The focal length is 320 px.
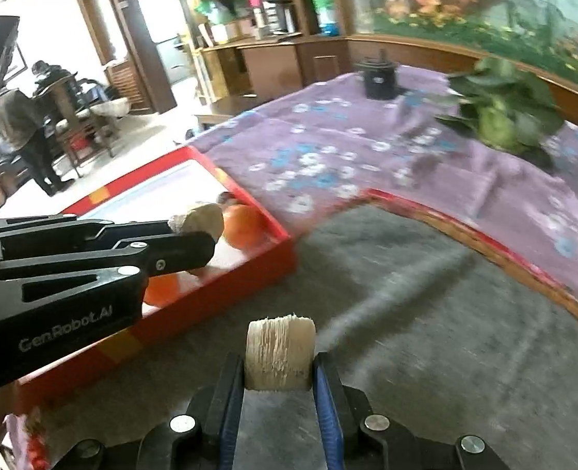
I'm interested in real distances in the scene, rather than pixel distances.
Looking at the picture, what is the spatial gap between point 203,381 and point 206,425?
11.8cm

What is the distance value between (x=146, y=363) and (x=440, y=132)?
0.418m

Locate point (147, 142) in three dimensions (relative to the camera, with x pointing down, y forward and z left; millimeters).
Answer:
(-927, 2753, 1322)

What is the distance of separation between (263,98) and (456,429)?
1.639m

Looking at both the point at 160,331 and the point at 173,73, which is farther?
the point at 173,73

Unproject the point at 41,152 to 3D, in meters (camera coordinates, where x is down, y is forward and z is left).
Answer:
(-0.874, 2.236, 2.254)

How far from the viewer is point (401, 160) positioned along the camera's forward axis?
330 mm

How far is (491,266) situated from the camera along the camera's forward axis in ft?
0.653

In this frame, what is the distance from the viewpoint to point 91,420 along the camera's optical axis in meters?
0.156

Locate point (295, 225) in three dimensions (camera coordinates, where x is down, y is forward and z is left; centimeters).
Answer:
(-0.8, 27.3, -0.6)

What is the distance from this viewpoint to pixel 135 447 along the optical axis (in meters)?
0.059

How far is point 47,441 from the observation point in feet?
0.456

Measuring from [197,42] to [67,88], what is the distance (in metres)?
1.406

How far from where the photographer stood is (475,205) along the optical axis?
10.18 inches

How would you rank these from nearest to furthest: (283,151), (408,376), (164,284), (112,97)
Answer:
(408,376), (164,284), (283,151), (112,97)

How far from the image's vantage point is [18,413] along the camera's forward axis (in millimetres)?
147

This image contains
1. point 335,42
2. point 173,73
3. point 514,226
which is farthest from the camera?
point 173,73

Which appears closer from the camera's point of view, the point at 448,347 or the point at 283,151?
the point at 448,347

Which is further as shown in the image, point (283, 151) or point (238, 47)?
point (238, 47)

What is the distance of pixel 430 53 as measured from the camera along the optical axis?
1055mm

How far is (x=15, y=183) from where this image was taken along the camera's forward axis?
3023 millimetres

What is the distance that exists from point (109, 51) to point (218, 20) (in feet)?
10.233

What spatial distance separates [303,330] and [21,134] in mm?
3074
